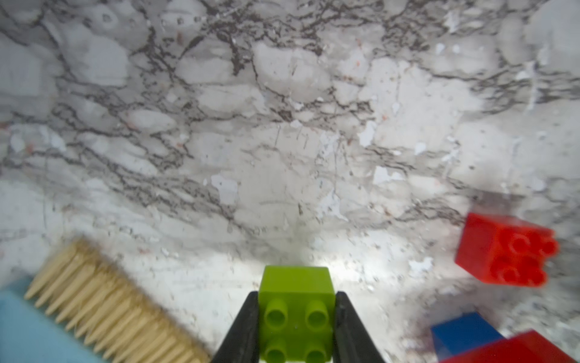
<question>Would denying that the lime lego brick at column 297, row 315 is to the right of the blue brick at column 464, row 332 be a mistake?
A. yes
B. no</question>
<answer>B</answer>
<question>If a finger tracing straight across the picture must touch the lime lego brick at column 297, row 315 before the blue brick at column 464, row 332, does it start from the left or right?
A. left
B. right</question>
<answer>A</answer>
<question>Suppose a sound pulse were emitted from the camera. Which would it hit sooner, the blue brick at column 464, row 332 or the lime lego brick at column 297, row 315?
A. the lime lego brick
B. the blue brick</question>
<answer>A</answer>
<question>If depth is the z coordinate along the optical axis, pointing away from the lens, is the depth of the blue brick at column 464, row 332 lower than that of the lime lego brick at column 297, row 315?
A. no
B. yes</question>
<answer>A</answer>
